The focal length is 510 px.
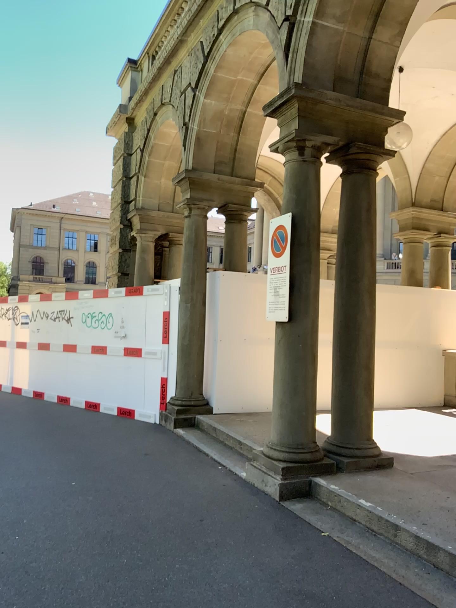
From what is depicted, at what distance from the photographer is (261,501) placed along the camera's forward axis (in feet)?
14.2

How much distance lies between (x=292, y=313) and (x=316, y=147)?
63.0 inches

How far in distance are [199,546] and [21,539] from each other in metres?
1.25

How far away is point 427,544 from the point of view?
130 inches

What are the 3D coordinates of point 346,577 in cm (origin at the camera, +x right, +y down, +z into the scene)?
(72, 167, 310)

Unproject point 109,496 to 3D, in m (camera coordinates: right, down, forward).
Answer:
(-1.04, 1.68, 4.41)

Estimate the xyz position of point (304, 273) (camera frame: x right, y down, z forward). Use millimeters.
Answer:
(699, -271, 4734)

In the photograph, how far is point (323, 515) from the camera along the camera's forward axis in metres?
4.03

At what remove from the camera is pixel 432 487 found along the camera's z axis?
4.29 m

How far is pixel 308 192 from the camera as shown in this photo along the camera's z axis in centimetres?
476

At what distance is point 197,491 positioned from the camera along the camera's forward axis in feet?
14.9

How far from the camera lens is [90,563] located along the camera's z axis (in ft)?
10.6

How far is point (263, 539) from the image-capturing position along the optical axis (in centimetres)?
361

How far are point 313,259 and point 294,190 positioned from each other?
2.33ft

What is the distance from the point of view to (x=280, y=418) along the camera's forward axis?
4.81m

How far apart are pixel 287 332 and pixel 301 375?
417mm

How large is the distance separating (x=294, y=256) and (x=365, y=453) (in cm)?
202
